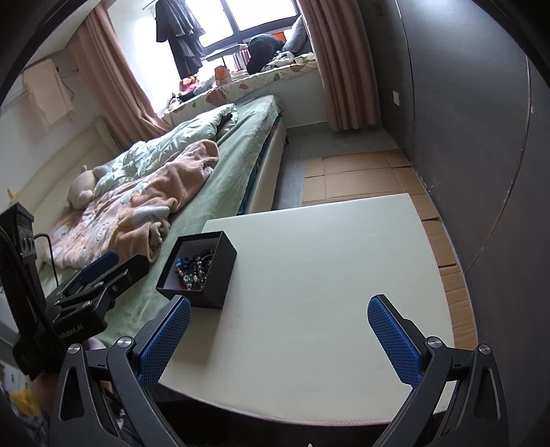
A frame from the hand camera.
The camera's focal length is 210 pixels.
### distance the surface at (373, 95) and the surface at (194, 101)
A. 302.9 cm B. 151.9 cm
B

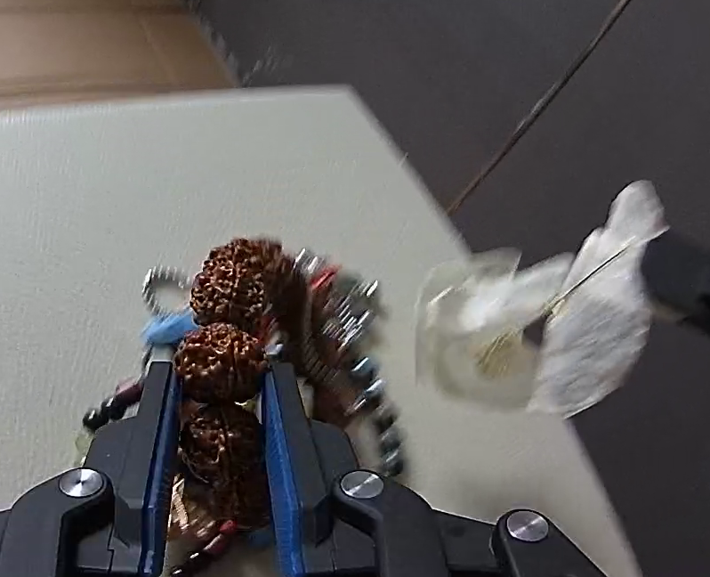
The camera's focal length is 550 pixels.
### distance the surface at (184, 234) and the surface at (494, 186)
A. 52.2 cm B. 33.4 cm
A

